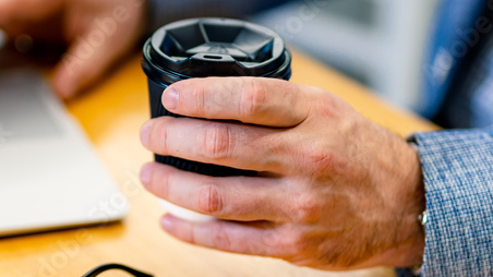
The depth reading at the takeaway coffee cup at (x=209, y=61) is 32.7 inches.
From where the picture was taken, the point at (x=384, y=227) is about 34.1 inches away.
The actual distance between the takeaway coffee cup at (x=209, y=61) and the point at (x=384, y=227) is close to 5.4 inches.
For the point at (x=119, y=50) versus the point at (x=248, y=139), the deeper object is the point at (x=119, y=50).
